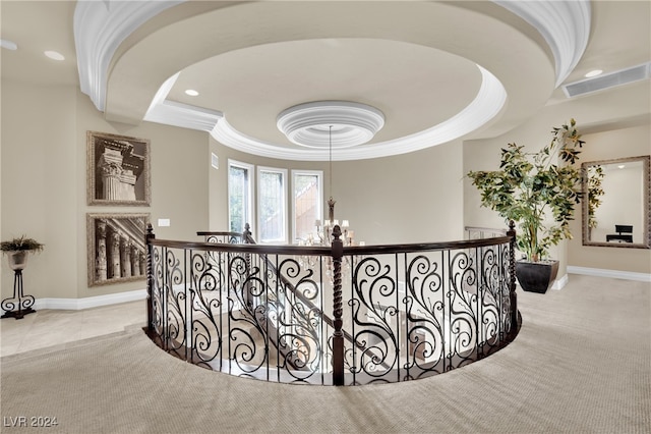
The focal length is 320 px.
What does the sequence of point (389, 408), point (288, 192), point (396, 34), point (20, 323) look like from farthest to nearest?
point (288, 192) → point (20, 323) → point (396, 34) → point (389, 408)

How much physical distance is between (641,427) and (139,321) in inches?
167

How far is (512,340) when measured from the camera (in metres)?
2.86

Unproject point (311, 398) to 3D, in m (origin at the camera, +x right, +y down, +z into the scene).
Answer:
(-0.09, 1.15, 2.05)

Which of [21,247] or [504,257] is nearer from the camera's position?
[504,257]

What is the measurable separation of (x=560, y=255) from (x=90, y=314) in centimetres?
638

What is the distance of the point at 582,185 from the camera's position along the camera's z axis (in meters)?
5.67

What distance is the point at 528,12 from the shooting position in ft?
7.73

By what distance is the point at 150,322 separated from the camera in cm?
320

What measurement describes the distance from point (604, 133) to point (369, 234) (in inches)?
182

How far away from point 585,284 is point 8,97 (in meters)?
8.22

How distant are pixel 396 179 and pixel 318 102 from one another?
3.14 metres

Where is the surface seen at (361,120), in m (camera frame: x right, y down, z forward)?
(0.54, -1.43, 4.82)

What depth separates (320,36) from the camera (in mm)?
2467

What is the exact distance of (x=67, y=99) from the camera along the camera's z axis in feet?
13.5

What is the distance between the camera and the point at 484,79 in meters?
3.84

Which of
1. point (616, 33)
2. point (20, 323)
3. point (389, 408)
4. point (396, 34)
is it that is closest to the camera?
point (389, 408)

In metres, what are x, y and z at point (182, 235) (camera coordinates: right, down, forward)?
(-2.18, 0.29, 4.94)

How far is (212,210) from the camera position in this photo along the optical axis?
17.9 feet

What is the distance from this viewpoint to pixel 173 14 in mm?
2211

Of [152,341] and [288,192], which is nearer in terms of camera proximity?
[152,341]

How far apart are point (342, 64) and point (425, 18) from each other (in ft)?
4.55

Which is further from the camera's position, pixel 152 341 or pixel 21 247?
pixel 21 247
